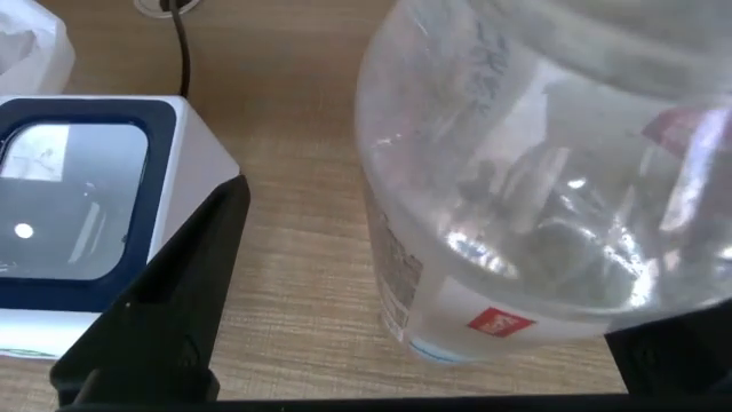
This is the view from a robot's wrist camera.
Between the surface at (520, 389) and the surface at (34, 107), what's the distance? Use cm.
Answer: The distance is about 25.1cm.
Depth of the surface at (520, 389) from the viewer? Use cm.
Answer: I'd estimate 17.0cm.
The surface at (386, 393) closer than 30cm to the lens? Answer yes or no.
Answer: Yes
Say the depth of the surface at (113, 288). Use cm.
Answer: About 13.5cm from the camera.
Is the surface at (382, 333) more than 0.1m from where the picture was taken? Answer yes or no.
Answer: Yes
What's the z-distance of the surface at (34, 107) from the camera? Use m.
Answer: 0.162m, roughly.
